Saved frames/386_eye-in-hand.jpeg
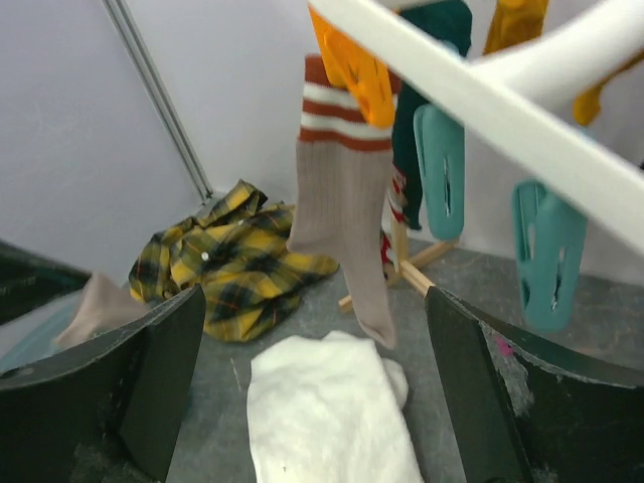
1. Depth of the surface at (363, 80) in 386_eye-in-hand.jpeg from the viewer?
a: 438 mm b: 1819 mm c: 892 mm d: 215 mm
d
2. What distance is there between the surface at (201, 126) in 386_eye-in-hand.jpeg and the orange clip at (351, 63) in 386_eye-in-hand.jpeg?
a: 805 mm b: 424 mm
a
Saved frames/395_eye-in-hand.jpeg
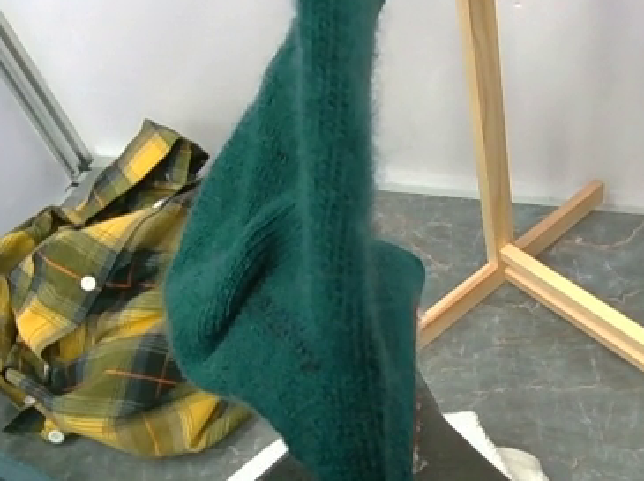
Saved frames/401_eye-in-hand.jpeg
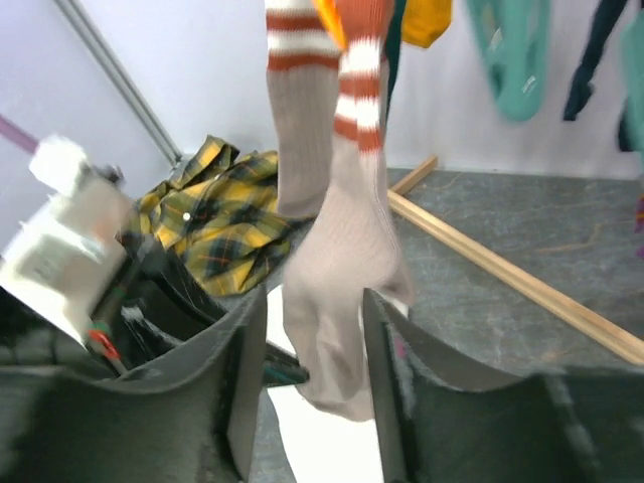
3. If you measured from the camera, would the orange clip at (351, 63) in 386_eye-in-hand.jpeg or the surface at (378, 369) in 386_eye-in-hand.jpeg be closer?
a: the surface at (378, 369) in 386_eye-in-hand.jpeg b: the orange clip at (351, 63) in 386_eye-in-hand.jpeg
b
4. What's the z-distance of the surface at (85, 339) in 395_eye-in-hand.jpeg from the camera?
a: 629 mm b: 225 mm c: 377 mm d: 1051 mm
a
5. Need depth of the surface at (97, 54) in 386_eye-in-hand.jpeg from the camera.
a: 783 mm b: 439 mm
a
